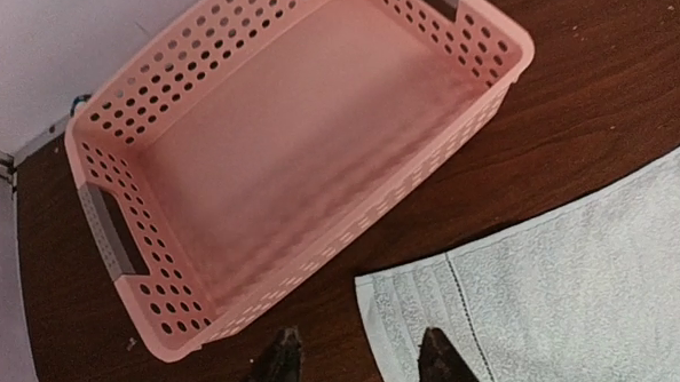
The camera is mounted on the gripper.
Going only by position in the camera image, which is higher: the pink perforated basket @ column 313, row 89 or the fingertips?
The pink perforated basket @ column 313, row 89.
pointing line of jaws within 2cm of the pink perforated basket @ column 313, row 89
No.
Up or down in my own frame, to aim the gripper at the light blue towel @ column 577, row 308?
Down.
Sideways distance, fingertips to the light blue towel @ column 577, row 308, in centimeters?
15.5cm to the right.
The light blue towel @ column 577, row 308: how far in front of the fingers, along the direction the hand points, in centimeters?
Roughly 9.6cm.
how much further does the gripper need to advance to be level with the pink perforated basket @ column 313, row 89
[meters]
Roughly 0.246m.
